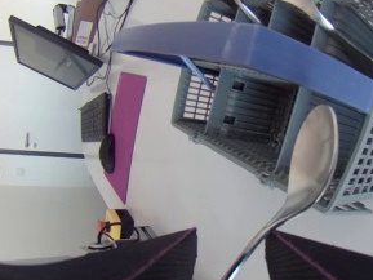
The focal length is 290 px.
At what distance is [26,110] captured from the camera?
249.3cm

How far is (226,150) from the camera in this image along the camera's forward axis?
253mm

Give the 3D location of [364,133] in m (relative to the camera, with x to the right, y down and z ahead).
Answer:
(0.098, -0.005, 0.142)

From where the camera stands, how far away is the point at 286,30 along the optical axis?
0.238 metres

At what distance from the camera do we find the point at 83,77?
1160mm

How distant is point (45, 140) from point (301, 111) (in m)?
2.872

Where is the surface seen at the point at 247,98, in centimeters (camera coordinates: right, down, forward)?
(6.2, -4.3, 29.6)

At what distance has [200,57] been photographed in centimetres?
12.3

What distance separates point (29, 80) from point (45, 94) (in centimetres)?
22.2

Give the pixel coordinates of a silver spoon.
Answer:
(310, 162)

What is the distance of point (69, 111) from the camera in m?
2.710

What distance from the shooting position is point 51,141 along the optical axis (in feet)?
8.830

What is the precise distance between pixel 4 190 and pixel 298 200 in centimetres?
310.5

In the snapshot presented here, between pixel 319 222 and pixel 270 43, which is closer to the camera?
pixel 270 43

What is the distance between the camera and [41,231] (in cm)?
238.0

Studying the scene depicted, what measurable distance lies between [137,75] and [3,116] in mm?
2265

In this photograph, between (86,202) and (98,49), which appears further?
(86,202)

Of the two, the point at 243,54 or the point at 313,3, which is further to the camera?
the point at 313,3
